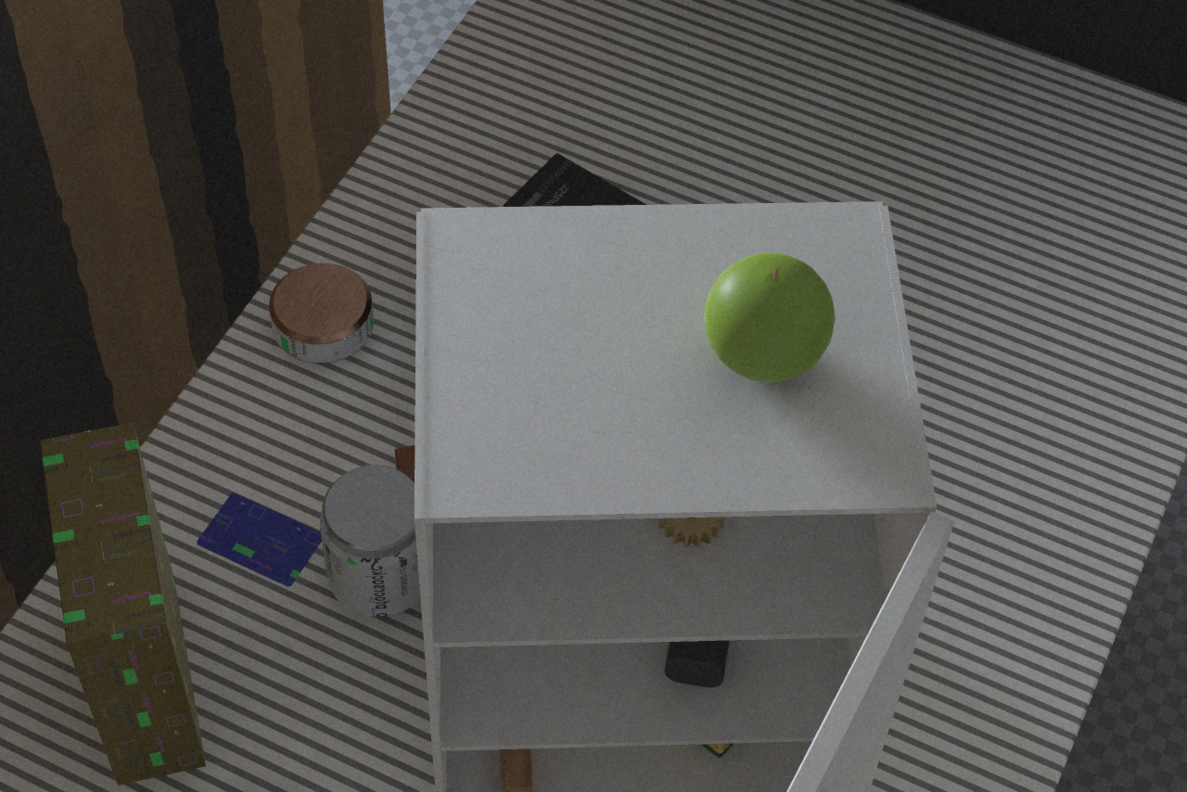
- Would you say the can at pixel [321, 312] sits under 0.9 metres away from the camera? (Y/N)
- N.
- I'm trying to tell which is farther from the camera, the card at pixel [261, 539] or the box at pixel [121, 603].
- The card.
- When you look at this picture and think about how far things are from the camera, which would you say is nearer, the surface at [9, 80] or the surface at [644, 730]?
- The surface at [644, 730].
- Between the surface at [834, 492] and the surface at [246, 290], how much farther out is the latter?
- 1.18 metres.
